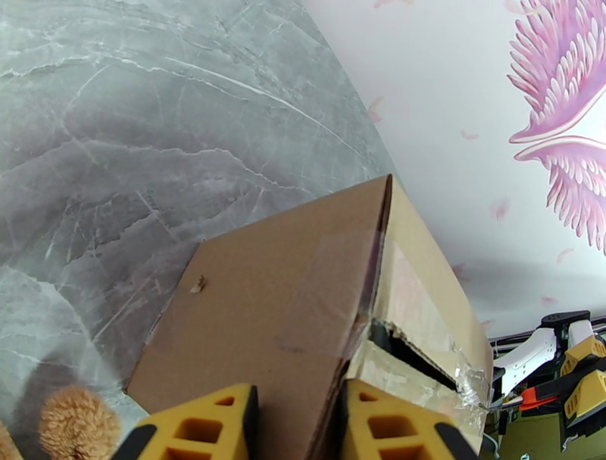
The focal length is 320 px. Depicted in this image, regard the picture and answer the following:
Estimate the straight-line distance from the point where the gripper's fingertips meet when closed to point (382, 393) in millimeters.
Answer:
25

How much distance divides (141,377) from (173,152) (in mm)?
172

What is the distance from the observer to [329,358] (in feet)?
0.294

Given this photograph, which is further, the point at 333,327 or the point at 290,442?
the point at 333,327

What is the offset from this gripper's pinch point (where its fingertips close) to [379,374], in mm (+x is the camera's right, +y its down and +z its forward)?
(26, -1, 9)

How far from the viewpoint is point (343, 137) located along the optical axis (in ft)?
1.448

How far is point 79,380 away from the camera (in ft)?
0.490

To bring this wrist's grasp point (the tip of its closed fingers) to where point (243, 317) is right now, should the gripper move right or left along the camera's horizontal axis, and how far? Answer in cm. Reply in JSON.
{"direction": "left", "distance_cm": 2.6}

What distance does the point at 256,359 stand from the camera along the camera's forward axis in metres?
0.113

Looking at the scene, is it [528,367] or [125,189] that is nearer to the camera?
[125,189]

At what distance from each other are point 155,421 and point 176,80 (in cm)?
27.8

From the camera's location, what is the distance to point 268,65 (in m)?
0.352

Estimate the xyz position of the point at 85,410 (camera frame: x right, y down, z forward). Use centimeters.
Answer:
(-11.4, 9.3, 12.0)

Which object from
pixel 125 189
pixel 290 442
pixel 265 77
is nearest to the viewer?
pixel 290 442

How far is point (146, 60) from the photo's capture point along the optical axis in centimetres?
22.8

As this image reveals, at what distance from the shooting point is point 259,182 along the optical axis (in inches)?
11.96

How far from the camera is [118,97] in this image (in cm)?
20.6

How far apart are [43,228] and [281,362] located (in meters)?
0.172

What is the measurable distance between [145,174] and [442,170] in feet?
1.828

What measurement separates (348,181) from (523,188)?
0.394 metres

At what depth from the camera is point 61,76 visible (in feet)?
0.548

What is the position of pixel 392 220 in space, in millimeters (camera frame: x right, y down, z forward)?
(38, -6, 122)

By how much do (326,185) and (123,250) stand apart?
0.253 meters

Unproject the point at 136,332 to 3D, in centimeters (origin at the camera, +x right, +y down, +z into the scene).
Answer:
(-10.9, 6.5, 19.0)

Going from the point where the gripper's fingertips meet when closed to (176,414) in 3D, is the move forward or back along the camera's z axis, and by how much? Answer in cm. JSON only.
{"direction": "back", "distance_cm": 2.4}

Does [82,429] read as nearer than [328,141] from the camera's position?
Yes

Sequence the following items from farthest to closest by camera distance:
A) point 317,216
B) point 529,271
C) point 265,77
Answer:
1. point 529,271
2. point 265,77
3. point 317,216
